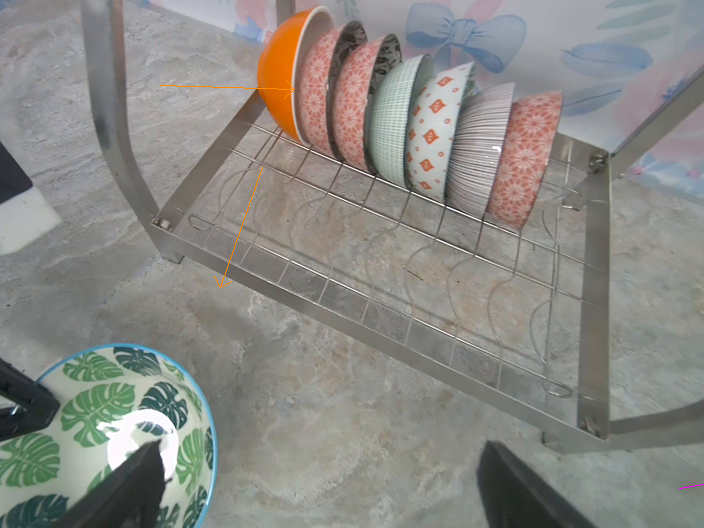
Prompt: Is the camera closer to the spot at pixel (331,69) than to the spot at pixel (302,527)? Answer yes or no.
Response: No.

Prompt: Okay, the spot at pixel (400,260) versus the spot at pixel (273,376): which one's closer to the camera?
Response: The spot at pixel (273,376).

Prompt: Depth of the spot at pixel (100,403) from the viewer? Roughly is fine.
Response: 0.21 m.

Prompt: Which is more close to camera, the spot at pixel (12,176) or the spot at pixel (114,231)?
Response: The spot at pixel (12,176).

